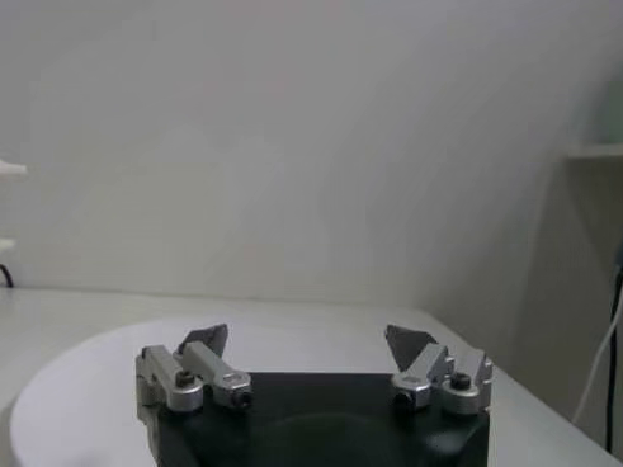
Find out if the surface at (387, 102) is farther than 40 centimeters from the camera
Yes.
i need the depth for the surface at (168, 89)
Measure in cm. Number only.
59.4
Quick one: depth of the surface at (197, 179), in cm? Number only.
61.9
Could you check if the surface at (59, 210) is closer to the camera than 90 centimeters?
Yes.
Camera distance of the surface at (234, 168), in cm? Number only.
62.3
